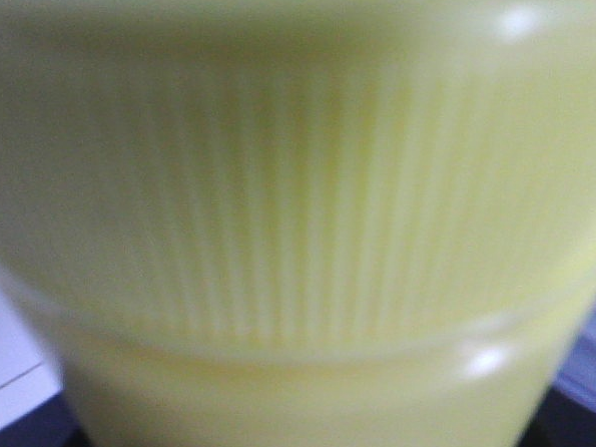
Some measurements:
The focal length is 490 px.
true distance the spot at pixel 57,296 to the spot at pixel 402,41	7.1 cm.
spatial distance the spot at pixel 457,126 to the spot at pixel 330,383	4.2 cm.
the spot at pixel 330,383 observed depth	6.8 cm.
estimated 3D distance, the spot at pixel 540,38 to the spot at pixel 188,368	8.3 cm.
the spot at pixel 415,285 z-depth	8.1 cm.
